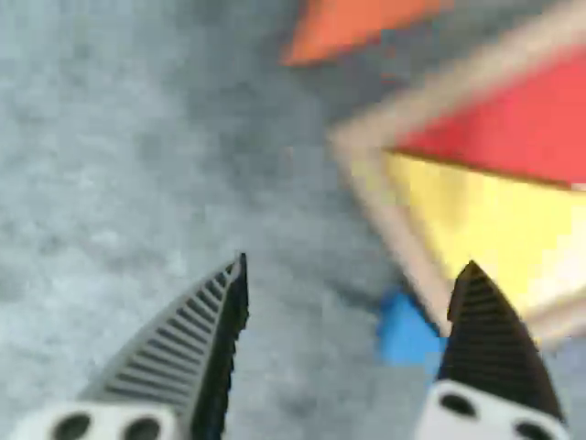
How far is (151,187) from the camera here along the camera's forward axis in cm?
12.5

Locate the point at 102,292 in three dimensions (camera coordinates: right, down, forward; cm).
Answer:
(-6.6, 2.8, 15.2)

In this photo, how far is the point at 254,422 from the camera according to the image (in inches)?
7.53

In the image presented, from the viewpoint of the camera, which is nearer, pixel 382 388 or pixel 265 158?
pixel 265 158

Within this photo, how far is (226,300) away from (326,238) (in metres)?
0.042

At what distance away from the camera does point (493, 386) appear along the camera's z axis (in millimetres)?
78

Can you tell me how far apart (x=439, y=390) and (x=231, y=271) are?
6.2 centimetres

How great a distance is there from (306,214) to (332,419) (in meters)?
0.109

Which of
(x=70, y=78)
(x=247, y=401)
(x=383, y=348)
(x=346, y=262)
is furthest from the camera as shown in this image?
(x=247, y=401)

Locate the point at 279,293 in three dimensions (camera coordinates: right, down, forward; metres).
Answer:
(-0.002, 0.028, 0.146)

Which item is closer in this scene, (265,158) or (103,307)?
(265,158)

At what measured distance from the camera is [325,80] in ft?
0.377

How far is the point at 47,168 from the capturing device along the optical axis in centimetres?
12.5

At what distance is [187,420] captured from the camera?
2.87 inches

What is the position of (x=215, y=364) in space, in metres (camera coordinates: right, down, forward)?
(-0.015, 0.032, 0.090)

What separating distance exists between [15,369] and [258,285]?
0.125 m

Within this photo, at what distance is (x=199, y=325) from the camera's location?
0.312ft

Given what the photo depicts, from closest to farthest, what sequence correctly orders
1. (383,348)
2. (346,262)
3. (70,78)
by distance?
(70,78) → (346,262) → (383,348)

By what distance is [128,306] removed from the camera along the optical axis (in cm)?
15.5

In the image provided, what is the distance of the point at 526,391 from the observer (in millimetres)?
76

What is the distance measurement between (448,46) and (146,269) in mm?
115

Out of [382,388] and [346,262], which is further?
[382,388]

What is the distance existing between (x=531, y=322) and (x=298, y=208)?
0.096 m
